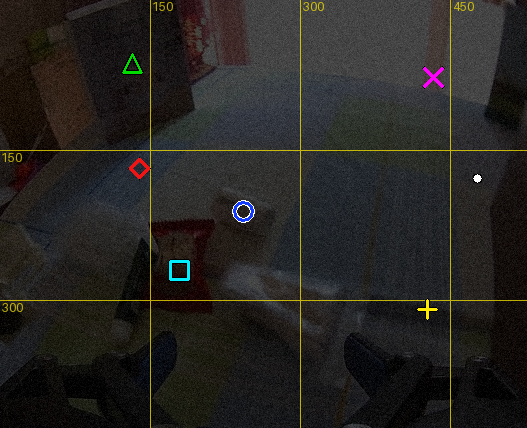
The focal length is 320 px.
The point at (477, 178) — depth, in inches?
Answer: 12.0
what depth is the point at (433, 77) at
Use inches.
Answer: 51.9
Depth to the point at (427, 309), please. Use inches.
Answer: 7.8
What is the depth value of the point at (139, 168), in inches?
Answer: 13.6
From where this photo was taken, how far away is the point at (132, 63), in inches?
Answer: 13.8
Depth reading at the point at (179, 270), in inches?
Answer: 8.4
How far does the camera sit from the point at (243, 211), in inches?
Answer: 9.7
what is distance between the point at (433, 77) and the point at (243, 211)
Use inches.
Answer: 59.0
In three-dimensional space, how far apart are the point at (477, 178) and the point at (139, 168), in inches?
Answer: 14.6
